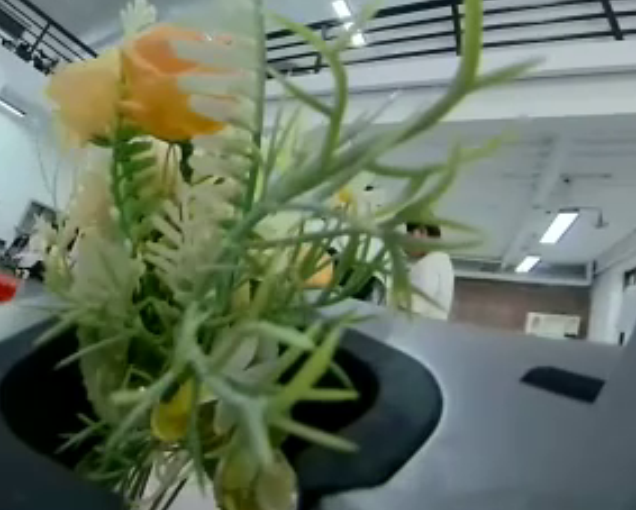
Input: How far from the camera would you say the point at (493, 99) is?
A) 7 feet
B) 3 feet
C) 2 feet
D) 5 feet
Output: A)
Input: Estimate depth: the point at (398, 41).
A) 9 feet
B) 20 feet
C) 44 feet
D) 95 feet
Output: A)
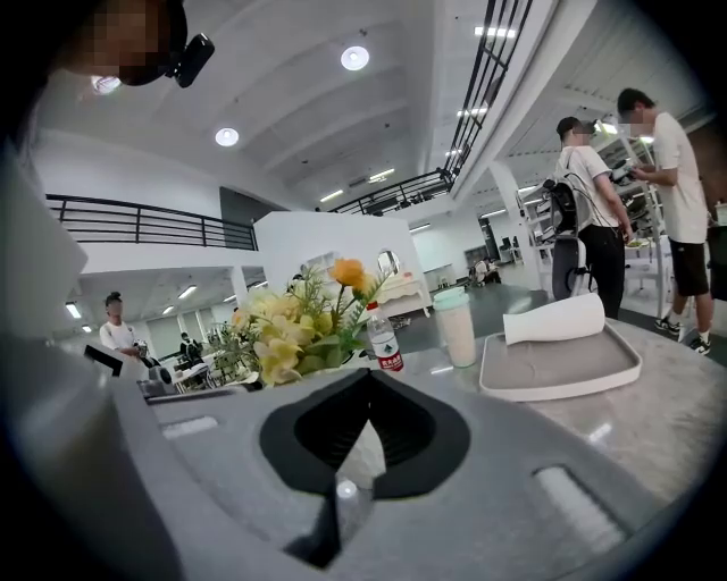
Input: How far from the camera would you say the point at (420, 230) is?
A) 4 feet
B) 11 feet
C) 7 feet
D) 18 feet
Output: D)
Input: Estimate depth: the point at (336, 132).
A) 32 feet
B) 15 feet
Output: B)
